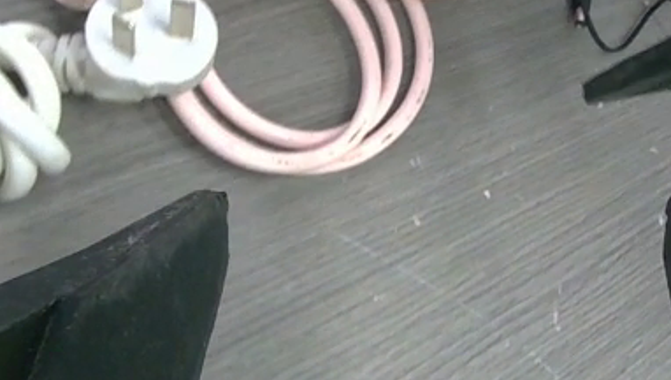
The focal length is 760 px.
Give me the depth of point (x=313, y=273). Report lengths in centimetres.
That's 26.6 cm.
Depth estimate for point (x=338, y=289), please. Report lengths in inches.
Its depth is about 10.6 in.
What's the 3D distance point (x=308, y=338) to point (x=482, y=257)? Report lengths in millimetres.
~76 mm
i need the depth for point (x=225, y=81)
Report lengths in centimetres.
The depth is 26.9 cm.
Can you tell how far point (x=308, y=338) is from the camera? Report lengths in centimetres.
It's about 26.1 cm away.
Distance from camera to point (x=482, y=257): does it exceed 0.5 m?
no
